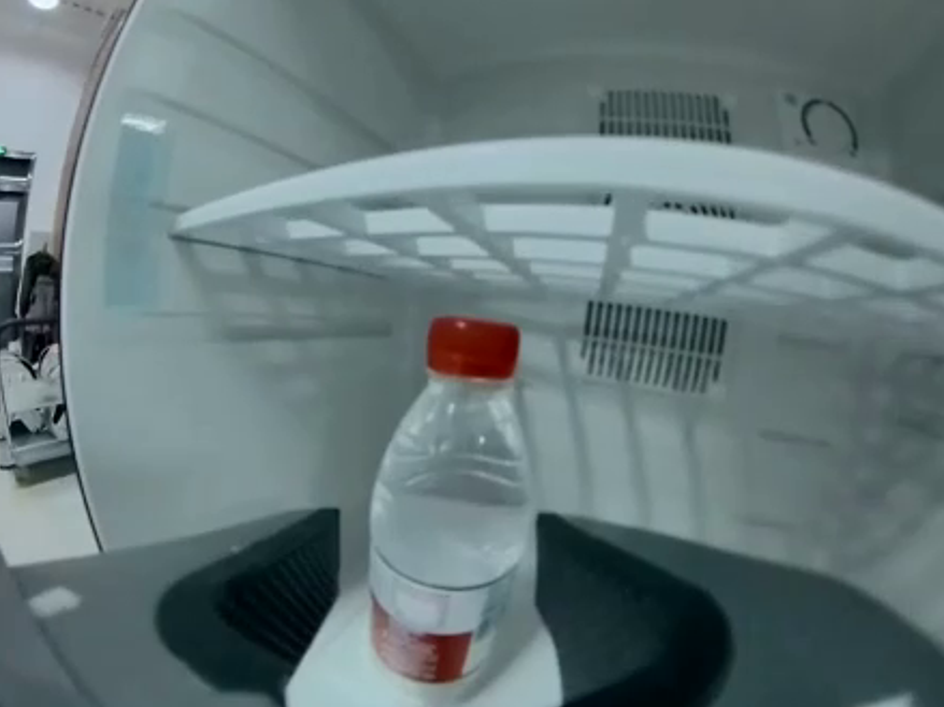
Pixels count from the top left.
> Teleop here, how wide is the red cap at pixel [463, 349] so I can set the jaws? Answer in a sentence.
The estimated width of the red cap at pixel [463, 349] is 0.018 m.
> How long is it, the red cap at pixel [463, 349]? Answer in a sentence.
Taking its longest dimension, the red cap at pixel [463, 349] measures about 0.029 m.
